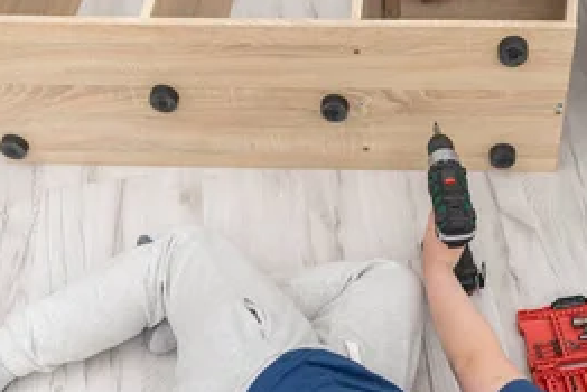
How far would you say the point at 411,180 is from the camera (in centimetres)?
146

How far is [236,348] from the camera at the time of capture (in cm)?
105

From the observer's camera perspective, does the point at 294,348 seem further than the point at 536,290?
No

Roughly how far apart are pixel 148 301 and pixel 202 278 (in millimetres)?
96

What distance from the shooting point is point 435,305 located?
1.16 m

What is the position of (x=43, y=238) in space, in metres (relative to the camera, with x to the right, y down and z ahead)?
(-0.38, 0.07, 1.47)

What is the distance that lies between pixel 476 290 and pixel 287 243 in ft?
0.98

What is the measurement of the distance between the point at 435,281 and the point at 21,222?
0.68m

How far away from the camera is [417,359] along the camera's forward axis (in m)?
1.20

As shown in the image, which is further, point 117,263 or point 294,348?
point 117,263

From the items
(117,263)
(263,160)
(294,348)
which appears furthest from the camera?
(263,160)

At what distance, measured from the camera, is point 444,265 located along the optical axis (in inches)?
46.7

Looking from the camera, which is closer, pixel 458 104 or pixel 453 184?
pixel 453 184

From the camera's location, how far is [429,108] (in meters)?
1.37

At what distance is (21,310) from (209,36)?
444 mm

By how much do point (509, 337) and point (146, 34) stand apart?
65 centimetres

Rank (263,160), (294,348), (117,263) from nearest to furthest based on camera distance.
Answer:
(294,348) < (117,263) < (263,160)

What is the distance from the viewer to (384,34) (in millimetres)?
1273

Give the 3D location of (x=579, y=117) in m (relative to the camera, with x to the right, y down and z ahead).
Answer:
(0.48, -0.13, 1.53)

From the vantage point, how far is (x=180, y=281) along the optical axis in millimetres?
1178

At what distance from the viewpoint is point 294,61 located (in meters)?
1.33

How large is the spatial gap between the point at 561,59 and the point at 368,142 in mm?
331

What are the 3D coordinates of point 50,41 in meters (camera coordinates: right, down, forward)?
(-0.33, -0.21, 1.37)
